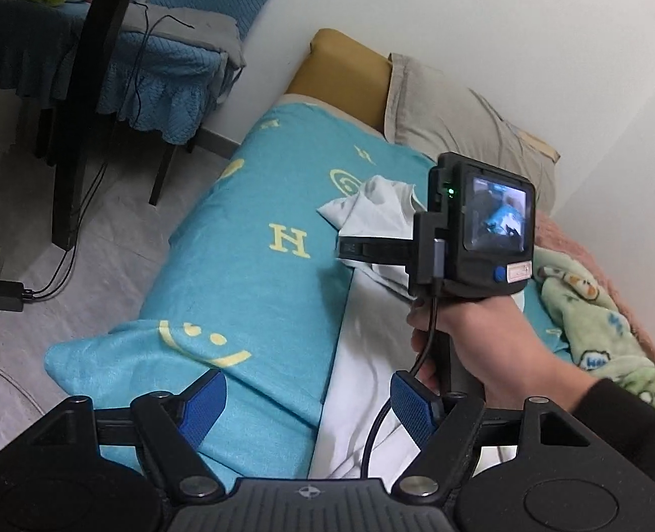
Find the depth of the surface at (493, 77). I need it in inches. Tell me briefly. Looks like 40.7 inches.
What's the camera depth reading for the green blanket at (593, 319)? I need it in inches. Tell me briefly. About 25.9 inches from the camera.
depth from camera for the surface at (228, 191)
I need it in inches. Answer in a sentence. It's roughly 17.4 inches from the lens.
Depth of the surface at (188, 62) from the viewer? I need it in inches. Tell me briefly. Approximately 26.6 inches.
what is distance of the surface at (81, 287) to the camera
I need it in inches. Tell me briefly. Around 25.0 inches.
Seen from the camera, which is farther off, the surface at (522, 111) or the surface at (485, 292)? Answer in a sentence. The farther one is the surface at (522, 111).
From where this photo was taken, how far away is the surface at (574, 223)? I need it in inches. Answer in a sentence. Its depth is about 48.5 inches.
